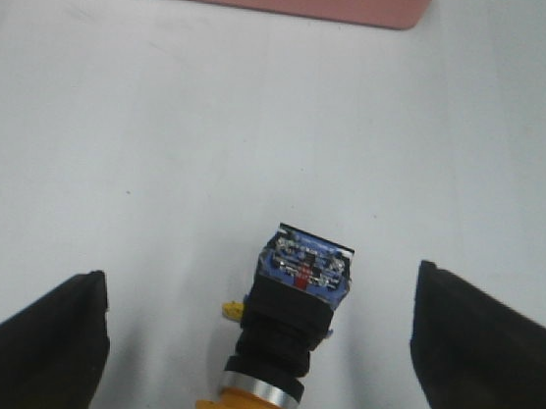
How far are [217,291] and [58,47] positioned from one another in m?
0.155

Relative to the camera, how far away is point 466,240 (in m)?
0.227

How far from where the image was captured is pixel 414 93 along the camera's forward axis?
0.855ft

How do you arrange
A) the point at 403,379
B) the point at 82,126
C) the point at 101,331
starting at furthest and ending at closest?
the point at 82,126 → the point at 403,379 → the point at 101,331

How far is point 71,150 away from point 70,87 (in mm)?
37

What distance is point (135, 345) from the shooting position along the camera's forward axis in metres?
0.190

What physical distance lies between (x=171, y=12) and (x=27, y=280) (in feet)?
0.530

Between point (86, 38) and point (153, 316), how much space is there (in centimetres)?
15.4

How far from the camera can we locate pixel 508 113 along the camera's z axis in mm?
262

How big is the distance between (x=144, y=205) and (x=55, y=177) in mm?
43

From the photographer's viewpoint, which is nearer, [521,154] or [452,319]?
[452,319]

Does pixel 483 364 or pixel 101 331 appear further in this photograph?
pixel 101 331

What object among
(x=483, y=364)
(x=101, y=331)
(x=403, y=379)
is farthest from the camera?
(x=403, y=379)

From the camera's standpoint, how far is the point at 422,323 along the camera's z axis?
0.116m

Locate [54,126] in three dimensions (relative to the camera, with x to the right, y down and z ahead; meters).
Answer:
(-0.104, -0.037, 0.229)

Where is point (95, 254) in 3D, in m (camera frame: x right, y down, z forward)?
(-0.075, 0.021, 0.203)

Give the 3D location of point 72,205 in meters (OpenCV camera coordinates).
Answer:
(-0.088, 0.000, 0.212)

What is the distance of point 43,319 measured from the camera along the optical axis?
0.089 meters

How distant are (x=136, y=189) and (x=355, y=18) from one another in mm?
157

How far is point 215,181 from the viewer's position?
22.5 cm

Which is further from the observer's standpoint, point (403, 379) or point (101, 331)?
point (403, 379)

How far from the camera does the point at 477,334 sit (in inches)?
3.58

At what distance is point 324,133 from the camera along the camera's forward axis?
0.798 ft
